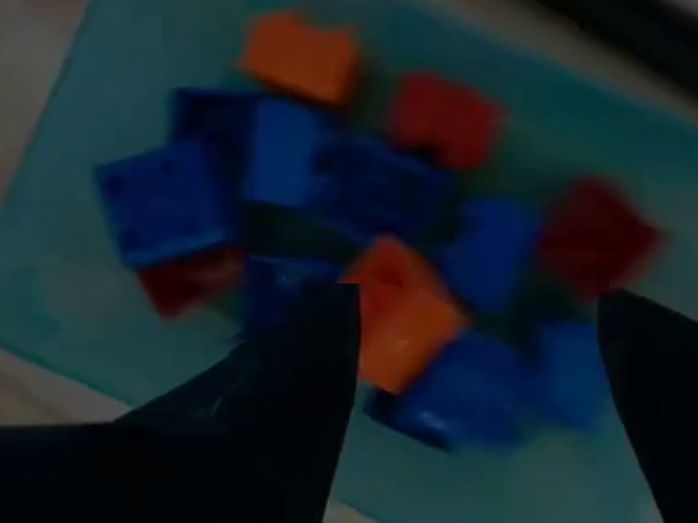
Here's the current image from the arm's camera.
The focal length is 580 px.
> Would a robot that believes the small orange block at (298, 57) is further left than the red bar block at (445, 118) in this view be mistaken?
no
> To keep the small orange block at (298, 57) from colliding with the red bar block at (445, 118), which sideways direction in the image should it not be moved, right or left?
right
